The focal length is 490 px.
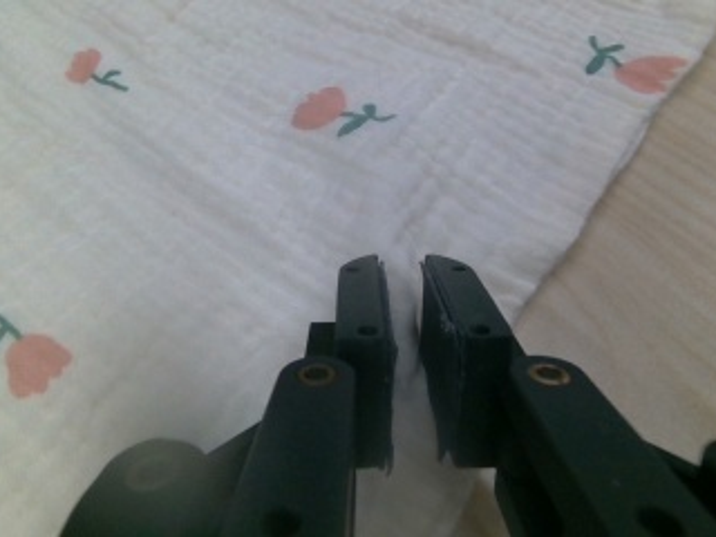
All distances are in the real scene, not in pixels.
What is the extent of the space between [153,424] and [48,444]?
0.80 inches

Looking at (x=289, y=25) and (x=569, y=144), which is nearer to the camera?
(x=569, y=144)

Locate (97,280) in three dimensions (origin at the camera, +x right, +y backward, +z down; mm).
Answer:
(-60, -111, 3)

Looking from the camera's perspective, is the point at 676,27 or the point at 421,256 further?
the point at 676,27

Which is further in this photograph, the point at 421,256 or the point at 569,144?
the point at 569,144

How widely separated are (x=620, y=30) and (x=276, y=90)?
11.3 cm

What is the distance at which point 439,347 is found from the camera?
3.24 inches

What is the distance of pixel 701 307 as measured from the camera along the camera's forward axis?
4.49 inches

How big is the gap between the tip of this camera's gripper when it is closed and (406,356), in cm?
2.2

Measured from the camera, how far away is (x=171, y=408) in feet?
0.309

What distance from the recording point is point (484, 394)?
7.3cm

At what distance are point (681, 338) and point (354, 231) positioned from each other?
7.9 centimetres

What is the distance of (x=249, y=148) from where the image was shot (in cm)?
13.5

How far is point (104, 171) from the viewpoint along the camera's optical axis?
0.143m

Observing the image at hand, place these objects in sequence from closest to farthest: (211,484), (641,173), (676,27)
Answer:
(211,484)
(641,173)
(676,27)

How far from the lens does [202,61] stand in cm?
16.3

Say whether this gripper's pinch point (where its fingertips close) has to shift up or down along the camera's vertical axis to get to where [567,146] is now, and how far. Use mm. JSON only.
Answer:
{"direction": "up", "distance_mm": 41}

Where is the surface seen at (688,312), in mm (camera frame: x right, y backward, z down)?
(78, -114, 10)

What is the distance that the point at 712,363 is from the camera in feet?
0.355

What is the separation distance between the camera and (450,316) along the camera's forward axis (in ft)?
0.259

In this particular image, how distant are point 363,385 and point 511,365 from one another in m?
0.022

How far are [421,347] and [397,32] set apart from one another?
0.117 meters

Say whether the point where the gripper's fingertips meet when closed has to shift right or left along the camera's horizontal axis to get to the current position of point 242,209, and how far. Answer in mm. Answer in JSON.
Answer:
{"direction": "left", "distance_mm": 38}

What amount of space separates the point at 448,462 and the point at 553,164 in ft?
0.293

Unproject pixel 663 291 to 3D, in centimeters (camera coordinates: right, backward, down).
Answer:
(7.4, -11.6, 0.6)

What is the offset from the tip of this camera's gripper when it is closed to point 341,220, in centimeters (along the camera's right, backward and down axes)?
(-1.3, -0.3, -1.8)

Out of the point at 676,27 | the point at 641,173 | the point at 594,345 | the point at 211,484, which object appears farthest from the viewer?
the point at 676,27
